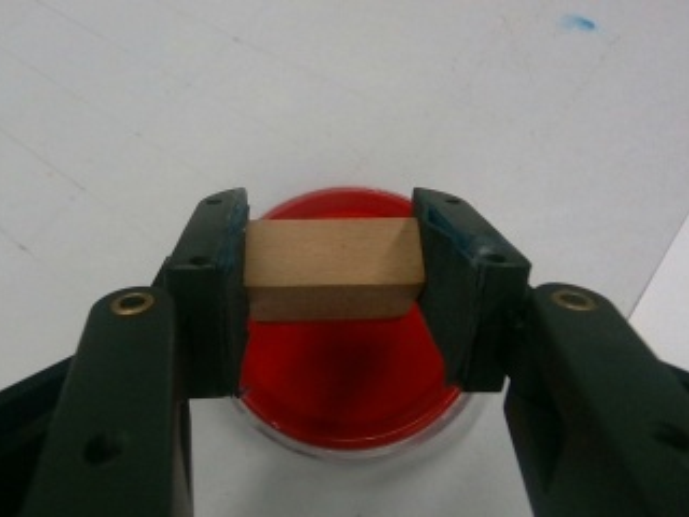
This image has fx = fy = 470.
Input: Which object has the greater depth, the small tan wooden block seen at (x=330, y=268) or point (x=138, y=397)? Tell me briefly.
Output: The small tan wooden block seen at (x=330, y=268) is farther.
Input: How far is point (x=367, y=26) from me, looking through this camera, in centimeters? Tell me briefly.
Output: Looks like 19.5 cm.
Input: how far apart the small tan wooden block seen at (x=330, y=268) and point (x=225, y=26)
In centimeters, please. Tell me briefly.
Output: Close to 16.3 cm.
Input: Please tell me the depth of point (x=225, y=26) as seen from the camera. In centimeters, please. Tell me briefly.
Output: Point (x=225, y=26) sits about 20.0 cm away.
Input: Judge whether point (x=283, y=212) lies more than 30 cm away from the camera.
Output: Nope
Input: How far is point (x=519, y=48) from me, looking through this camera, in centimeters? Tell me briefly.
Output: It's roughly 18.6 cm from the lens.
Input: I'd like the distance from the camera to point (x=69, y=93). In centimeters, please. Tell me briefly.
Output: Roughly 19.0 cm.
